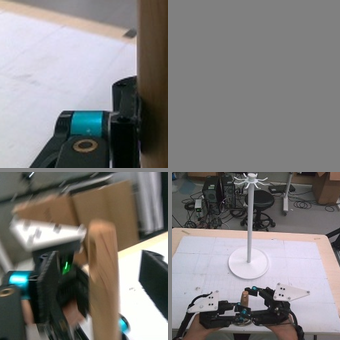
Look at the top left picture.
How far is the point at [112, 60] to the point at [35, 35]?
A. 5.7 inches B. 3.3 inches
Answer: A
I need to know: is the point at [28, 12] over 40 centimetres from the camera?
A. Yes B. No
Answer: A
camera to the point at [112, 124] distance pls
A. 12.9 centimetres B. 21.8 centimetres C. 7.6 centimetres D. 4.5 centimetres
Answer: C
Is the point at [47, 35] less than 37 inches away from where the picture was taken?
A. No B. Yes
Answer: B
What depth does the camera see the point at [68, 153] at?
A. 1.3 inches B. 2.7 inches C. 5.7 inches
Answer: B
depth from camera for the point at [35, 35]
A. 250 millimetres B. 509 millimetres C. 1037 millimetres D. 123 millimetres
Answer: B
